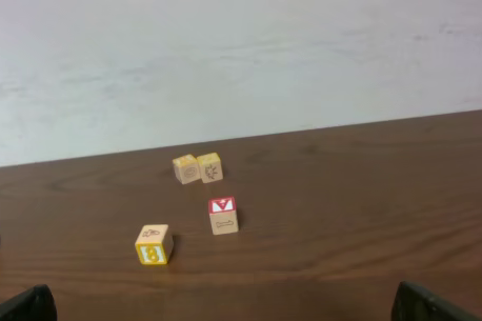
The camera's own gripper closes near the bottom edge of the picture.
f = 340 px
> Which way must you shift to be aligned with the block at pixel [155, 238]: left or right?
Going by the photo, left.
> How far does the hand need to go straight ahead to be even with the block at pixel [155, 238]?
Estimated 8.9 inches.
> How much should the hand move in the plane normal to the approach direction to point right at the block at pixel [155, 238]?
Go 2.6 inches left and 4.8 inches down.
